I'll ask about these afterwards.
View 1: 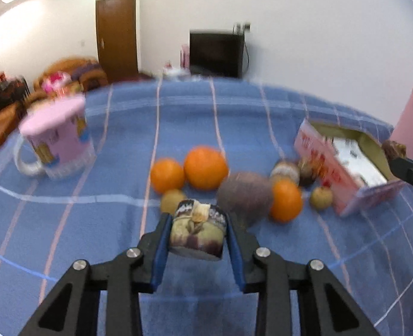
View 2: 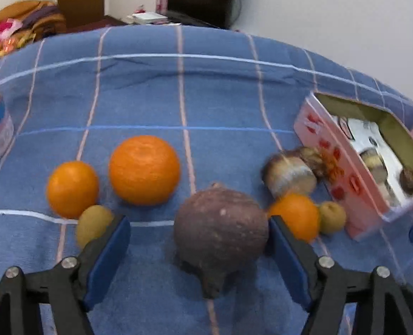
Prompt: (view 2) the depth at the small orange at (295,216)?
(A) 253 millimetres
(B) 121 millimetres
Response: B

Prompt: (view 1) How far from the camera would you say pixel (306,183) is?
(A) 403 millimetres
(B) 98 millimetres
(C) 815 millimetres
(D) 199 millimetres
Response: D

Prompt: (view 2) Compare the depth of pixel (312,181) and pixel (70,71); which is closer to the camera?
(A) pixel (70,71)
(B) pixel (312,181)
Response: B

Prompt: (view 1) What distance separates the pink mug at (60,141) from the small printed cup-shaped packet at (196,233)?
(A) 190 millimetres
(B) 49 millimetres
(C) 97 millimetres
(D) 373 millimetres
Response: A

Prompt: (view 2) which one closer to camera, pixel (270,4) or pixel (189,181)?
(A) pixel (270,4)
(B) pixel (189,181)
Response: B

